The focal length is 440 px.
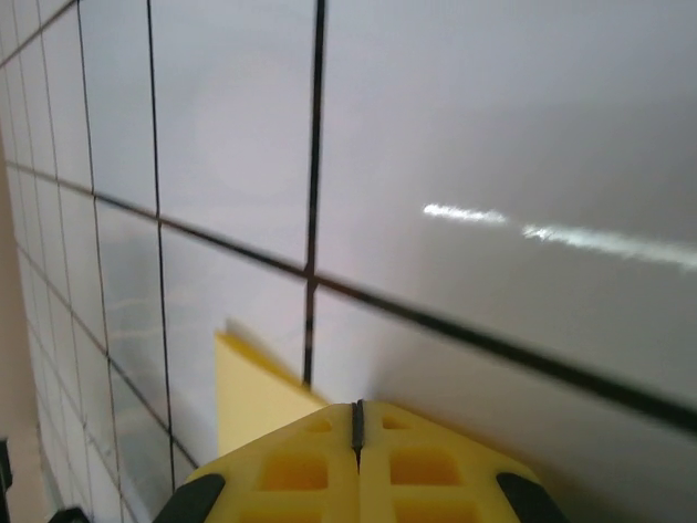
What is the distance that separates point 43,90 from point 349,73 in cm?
32.5

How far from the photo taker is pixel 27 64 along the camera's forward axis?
347mm

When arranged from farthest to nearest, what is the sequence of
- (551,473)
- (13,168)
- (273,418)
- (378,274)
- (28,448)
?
(28,448)
(13,168)
(273,418)
(378,274)
(551,473)

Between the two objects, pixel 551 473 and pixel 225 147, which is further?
pixel 225 147

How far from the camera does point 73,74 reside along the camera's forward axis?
0.813ft

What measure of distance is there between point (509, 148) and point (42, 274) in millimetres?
489

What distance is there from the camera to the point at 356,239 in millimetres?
93

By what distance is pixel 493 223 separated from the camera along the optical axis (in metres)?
0.070

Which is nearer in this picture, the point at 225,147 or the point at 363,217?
the point at 363,217

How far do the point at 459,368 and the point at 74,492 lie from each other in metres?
0.539

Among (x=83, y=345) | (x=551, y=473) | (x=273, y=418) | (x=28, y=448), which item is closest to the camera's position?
(x=551, y=473)

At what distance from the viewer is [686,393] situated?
53mm

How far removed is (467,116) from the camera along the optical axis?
0.232 feet

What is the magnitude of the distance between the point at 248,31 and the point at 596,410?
0.114 meters

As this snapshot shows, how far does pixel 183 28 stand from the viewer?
0.140m

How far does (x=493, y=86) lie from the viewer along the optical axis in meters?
0.067

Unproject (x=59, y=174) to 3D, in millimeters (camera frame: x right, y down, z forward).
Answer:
(-207, -62, 311)

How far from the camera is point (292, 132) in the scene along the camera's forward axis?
10.5cm

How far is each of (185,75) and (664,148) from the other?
0.138m

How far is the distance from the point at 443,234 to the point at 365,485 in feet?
0.138

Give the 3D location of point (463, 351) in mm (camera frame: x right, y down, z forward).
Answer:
(20, 16, 77)

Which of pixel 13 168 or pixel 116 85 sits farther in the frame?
pixel 13 168

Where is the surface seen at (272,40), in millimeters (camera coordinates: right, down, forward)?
(-18, -54, 106)
